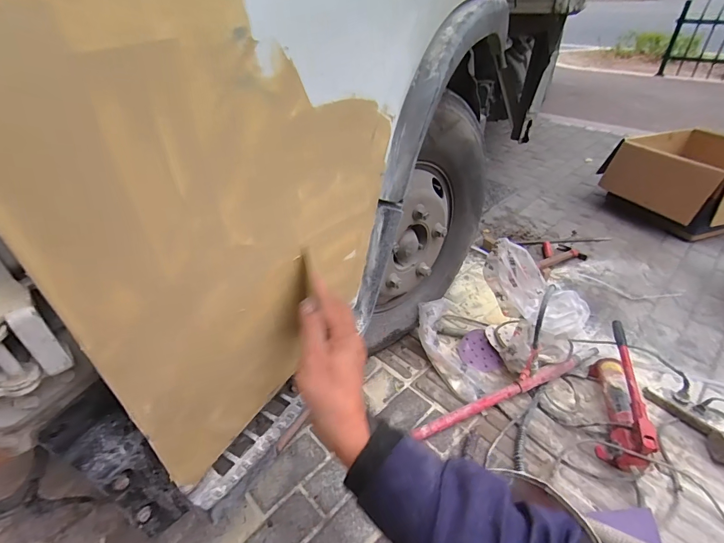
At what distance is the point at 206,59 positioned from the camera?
272 mm

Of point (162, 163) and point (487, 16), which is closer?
point (162, 163)

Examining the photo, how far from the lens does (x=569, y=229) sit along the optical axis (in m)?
1.79

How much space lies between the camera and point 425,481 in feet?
1.13

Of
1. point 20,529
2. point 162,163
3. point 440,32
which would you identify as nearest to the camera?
point 162,163

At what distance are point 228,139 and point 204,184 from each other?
0.04 meters

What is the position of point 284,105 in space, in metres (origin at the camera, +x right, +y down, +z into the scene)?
(-0.073, -0.157, 0.356)

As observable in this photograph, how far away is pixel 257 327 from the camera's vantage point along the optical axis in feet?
1.38

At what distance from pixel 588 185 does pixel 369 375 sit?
1.80m

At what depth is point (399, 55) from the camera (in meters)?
0.54

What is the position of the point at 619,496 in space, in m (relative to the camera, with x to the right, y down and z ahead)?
(0.569, 0.497, 0.832)

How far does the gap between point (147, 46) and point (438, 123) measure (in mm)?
754

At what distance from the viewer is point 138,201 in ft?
0.86

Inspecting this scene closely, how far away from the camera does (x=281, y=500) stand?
859 mm

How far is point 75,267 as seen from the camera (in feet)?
0.79

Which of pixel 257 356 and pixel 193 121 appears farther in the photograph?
pixel 257 356

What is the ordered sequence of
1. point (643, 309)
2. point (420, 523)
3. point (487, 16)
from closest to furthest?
point (420, 523) → point (487, 16) → point (643, 309)

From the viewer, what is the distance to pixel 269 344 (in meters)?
0.45

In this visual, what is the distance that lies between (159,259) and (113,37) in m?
0.14

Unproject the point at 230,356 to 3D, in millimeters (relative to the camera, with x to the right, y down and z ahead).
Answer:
(-138, 90, 397)

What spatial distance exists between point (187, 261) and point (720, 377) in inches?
56.04

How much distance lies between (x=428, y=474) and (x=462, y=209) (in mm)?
909

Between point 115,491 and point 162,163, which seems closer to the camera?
point 162,163
